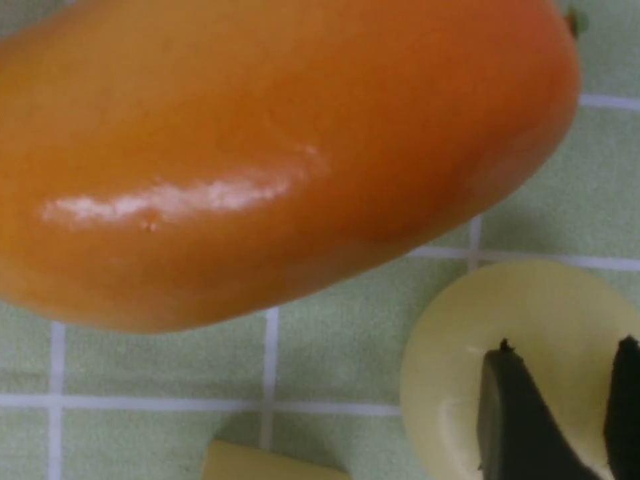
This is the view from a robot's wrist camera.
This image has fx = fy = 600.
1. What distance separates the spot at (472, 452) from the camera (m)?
0.125 metres
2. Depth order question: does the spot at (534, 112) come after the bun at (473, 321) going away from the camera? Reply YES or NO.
NO
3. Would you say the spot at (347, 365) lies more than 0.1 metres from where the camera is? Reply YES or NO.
YES
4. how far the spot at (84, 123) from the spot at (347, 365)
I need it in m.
0.085 metres
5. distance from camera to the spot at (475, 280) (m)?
0.135 metres
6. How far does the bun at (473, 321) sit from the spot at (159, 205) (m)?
0.071 metres
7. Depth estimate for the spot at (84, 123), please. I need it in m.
0.091 metres
